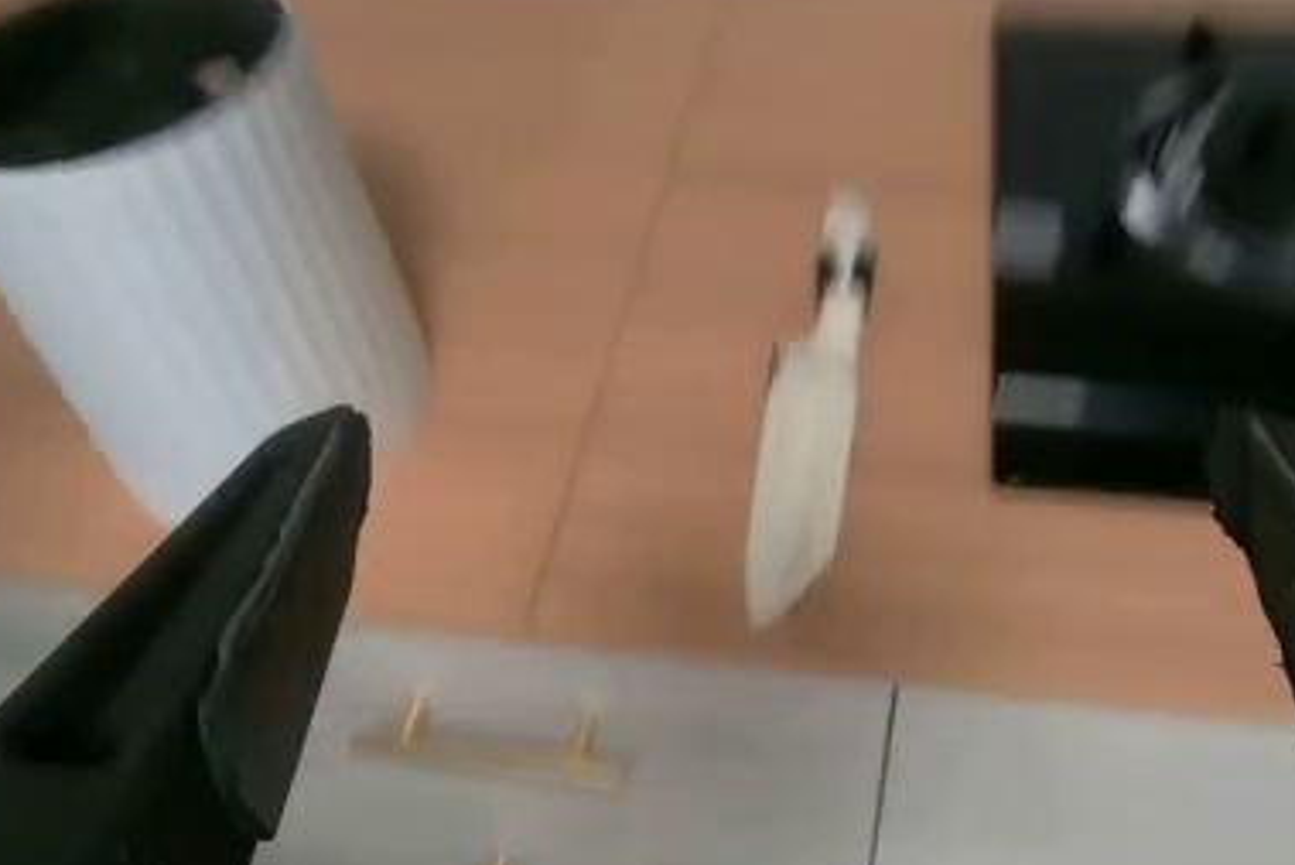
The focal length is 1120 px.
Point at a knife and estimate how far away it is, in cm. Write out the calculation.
Location: (811, 449)
Endpoints: (768, 404), (855, 417)
Size in pixels = sqrt((855 - 768)^2 + (417 - 404)^2) = 88 px
Actual size ≈ 3.8 cm
Distance = focal length * actual size / size in pixels = 1120 * 3.8 / 88 = 48.4 cm
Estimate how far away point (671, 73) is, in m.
0.640
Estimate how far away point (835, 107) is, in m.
0.607
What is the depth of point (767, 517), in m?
0.454
